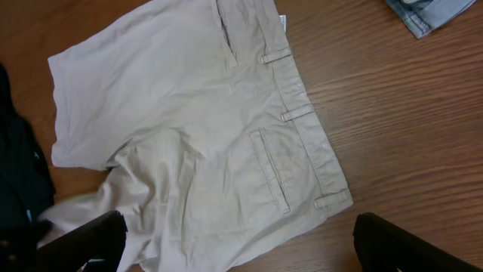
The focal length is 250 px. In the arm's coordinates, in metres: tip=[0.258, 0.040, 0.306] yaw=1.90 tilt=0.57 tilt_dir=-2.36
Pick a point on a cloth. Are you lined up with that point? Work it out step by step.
Cloth: at (185, 109)
Spot straight below the gripper: (292, 171)
Offset right in the image ~ -0.199 m
Offset up in the image ~ 0.112 m
Image right, in the arm's axes = (cos(yaw), sin(yaw)) = (cos(1.90), sin(1.90)) = (-0.323, 0.946)
Image up, in the arm's axes = (-sin(yaw), cos(yaw)) = (-0.946, -0.323)
Move = offset right * image right + offset up * image up = -0.199 * (-0.323, 0.946) + 0.112 * (-0.946, -0.323) = (-0.042, -0.224) m
New position = tip + move = (0.258, 0.040) + (-0.042, -0.224) = (0.216, -0.184) m
Length of the move = sqrt((-0.042)**2 + (-0.224)**2) = 0.228 m
Lined up (within 0.02 m)? 0.228 >= 0.02, so no
